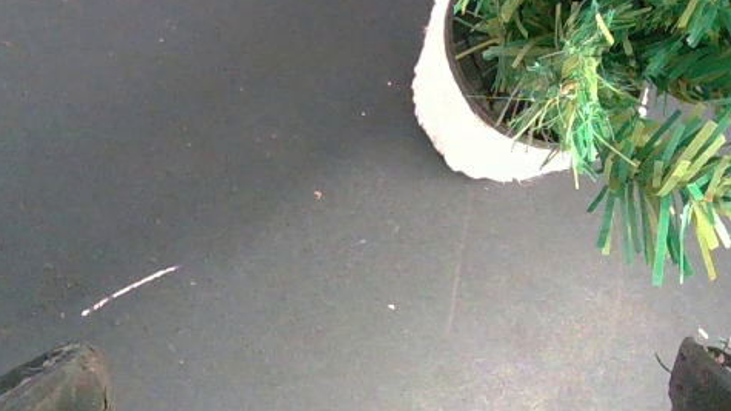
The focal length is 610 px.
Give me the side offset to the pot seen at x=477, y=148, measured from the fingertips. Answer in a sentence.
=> The arm's lateral step to align the jaws with the pot seen at x=477, y=148 is 0.036 m right.
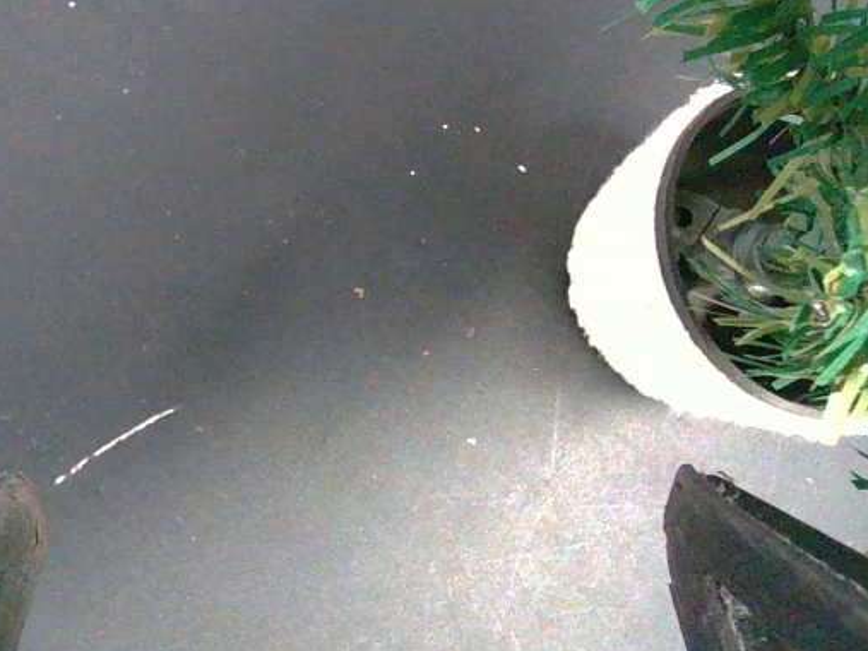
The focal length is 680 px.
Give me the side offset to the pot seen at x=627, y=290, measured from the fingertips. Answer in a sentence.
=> The arm's lateral step to align the jaws with the pot seen at x=627, y=290 is 0.078 m right.
